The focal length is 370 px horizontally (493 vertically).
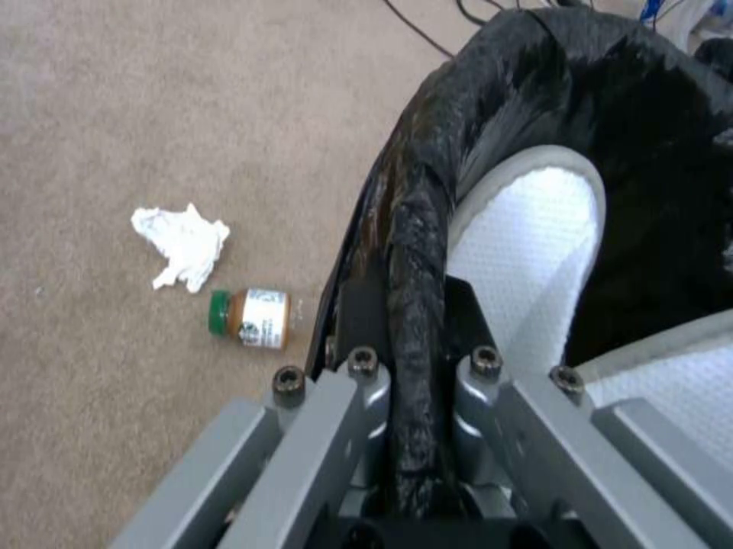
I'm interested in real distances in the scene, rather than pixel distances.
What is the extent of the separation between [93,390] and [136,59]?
0.479 metres

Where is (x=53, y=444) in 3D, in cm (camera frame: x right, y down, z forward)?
(-30.2, 12.6, 36.0)

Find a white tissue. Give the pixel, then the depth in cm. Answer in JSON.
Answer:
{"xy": [182, 243], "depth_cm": 47.7}

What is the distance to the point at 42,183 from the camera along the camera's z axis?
1.618ft

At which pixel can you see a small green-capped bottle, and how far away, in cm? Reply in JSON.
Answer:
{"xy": [253, 317], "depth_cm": 43.2}

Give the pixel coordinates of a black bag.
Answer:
[534,84]

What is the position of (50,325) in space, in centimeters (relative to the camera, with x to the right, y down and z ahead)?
(-34.7, 4.6, 41.2)

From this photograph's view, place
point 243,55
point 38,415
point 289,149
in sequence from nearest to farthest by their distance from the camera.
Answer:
point 38,415
point 289,149
point 243,55

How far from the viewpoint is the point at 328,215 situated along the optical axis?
0.598 meters

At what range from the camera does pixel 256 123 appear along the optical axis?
0.661 m

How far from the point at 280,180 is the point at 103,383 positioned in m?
0.325

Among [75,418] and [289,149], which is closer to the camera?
[75,418]

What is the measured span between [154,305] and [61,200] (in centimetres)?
17.7

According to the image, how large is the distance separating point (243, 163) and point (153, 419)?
32.7 centimetres

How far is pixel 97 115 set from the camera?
0.575 meters

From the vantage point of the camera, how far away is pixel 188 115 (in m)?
0.627

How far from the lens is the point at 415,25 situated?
3.344ft

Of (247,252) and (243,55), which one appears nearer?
(247,252)

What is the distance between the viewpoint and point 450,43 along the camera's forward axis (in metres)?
1.021

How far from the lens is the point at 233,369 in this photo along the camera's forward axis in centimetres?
44.1
